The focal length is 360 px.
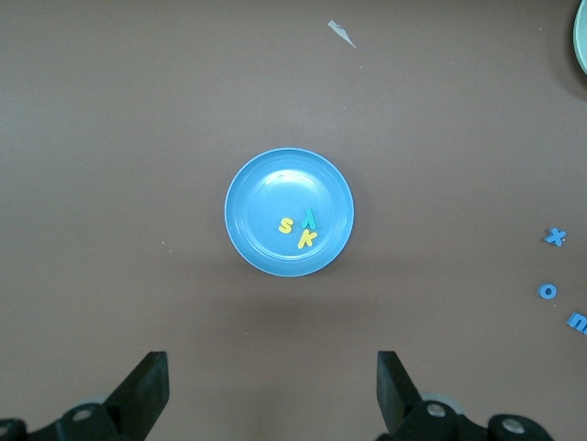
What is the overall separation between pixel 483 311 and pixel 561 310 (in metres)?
0.126

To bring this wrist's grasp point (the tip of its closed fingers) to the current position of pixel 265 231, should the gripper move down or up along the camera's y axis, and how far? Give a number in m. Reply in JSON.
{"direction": "up", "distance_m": 0.052}

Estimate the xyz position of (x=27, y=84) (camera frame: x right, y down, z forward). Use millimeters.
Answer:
(-422, -219, 554)

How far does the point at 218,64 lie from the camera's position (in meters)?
0.543

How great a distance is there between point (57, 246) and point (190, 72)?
0.358 meters

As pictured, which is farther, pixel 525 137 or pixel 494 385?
pixel 494 385

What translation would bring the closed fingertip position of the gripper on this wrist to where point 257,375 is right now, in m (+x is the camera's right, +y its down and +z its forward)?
(-0.055, 0.191, 0.432)

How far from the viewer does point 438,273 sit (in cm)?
57.0

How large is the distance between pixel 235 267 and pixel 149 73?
13.09 inches

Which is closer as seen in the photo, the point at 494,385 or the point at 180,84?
the point at 180,84

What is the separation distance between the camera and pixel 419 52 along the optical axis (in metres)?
0.534

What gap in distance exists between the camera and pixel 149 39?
1.778 feet

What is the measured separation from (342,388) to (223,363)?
0.205m

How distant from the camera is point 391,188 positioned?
558 millimetres

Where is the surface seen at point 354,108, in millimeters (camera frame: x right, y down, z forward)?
(89, -178, 546)

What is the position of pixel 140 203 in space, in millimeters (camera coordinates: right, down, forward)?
(-250, -34, 570)

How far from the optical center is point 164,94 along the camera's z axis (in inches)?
21.66

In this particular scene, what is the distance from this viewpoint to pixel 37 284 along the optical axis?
590mm

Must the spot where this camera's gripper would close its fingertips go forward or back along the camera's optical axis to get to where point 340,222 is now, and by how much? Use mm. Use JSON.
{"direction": "forward", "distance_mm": 388}

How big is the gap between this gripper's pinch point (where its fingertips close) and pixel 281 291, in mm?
419

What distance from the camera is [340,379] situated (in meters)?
0.593

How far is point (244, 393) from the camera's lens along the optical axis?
23.64 inches

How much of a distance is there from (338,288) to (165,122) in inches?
14.96

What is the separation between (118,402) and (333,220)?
18.23 inches

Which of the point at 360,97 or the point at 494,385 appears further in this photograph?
the point at 494,385
